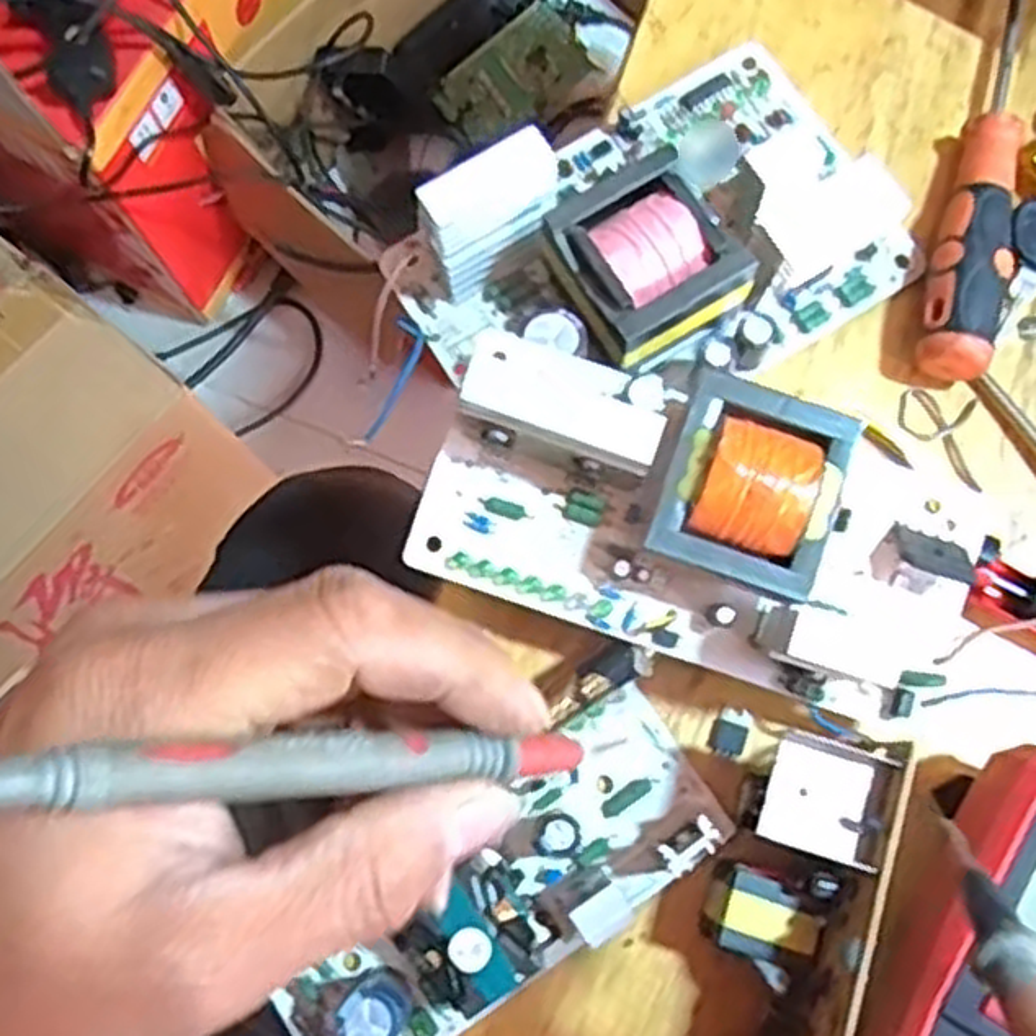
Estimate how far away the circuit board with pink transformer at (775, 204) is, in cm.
36.1
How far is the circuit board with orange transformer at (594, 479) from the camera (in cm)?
31.5
